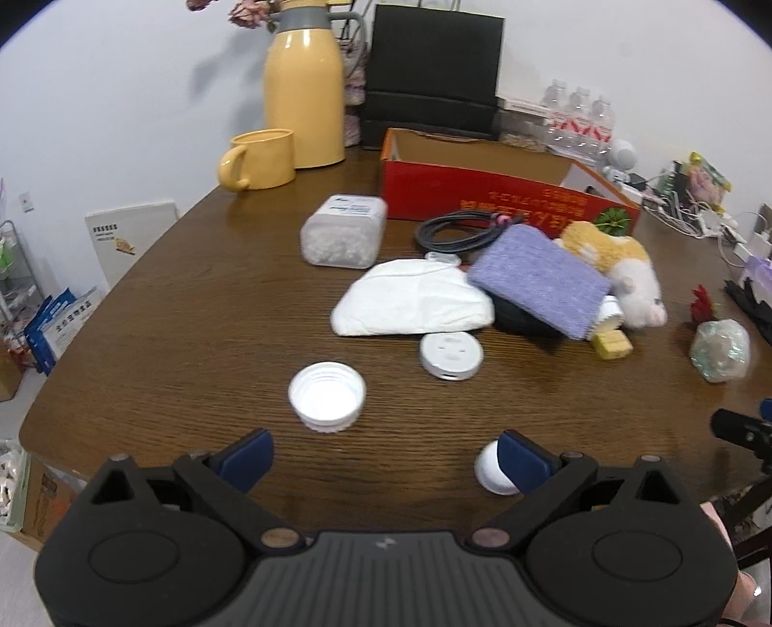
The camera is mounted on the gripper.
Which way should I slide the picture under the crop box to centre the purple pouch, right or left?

left

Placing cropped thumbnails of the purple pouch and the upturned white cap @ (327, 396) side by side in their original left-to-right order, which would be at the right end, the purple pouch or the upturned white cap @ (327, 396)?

the purple pouch

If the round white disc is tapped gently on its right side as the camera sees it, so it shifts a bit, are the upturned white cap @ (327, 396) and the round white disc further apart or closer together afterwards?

closer together

